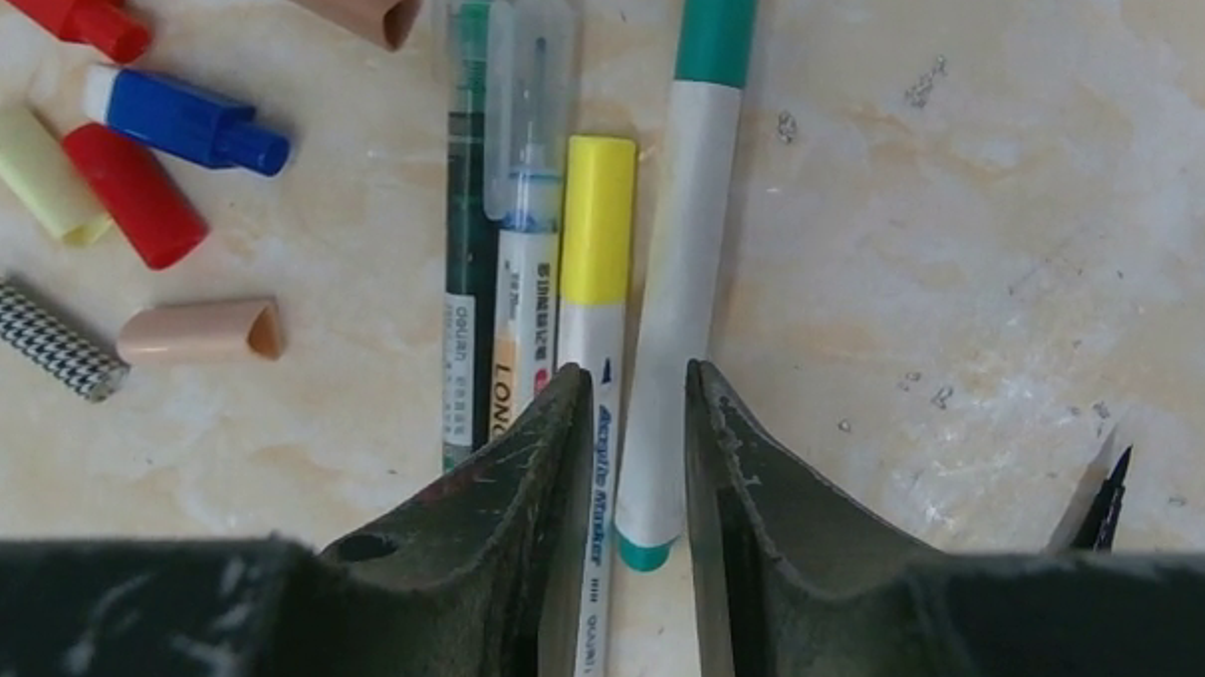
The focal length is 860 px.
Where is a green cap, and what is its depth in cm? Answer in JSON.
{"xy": [716, 32], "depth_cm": 14.8}
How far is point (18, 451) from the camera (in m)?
0.193
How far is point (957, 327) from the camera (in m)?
0.159
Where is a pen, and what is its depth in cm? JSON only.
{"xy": [528, 86], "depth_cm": 15.7}
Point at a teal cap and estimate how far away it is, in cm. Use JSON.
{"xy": [646, 556], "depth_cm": 16.3}
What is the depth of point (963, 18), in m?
0.151
